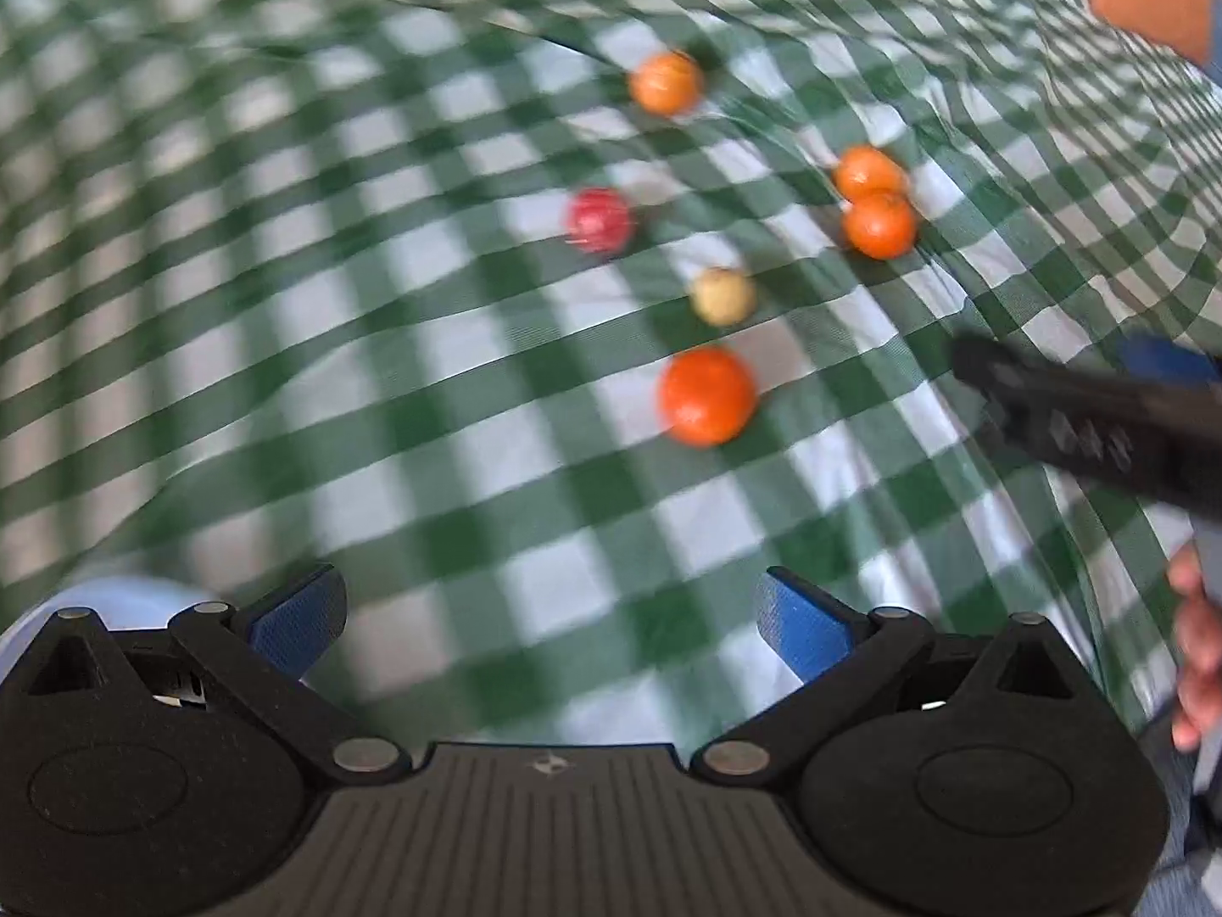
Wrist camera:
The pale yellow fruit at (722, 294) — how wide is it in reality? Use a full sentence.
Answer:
Edge to edge, the pale yellow fruit at (722, 294) spans 0.028 m.
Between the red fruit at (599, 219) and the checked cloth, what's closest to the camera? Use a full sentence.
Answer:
The red fruit at (599, 219) and the checked cloth differ in depth, and the closer of them is the red fruit.
